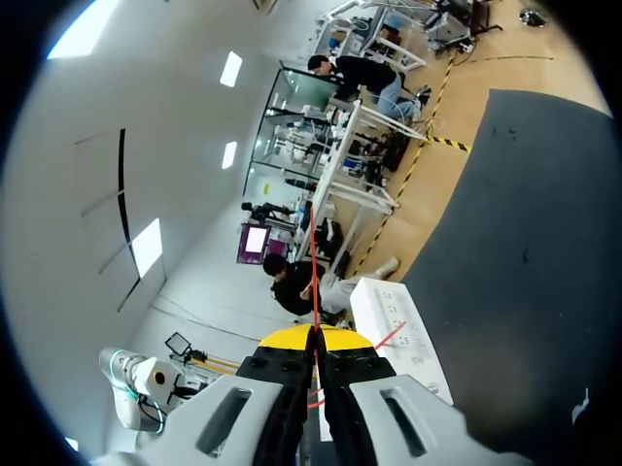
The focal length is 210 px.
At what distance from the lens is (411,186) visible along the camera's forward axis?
67.69 inches

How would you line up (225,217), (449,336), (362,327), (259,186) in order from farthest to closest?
(259,186) → (225,217) → (362,327) → (449,336)

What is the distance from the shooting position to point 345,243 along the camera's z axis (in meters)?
2.625

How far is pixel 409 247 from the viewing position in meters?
1.566

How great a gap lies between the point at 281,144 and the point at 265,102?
4.947ft

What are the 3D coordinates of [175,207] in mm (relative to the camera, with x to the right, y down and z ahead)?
(-2179, -469, 2610)

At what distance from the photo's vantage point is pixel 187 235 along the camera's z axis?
3.279 meters

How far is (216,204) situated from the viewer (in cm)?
442.8

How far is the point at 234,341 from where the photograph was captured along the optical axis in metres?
2.314

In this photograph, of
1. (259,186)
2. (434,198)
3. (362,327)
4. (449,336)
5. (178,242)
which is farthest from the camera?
(259,186)

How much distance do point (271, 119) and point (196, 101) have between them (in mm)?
1480

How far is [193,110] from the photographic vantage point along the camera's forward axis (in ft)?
6.826

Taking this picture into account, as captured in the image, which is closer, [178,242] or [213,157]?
[178,242]

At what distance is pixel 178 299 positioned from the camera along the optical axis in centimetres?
248.6

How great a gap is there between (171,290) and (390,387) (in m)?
3.486

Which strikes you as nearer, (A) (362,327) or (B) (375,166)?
(A) (362,327)

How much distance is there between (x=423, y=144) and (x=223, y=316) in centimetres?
324.4

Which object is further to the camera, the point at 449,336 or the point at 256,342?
the point at 256,342

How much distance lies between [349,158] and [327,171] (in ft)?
3.705

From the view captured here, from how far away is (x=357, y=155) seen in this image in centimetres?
274.7

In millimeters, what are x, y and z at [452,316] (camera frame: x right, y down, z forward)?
(218, 126, 258)

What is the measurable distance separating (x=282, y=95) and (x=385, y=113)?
431.2 cm

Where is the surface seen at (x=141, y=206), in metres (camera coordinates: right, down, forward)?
(-2.059, -0.368, 1.741)
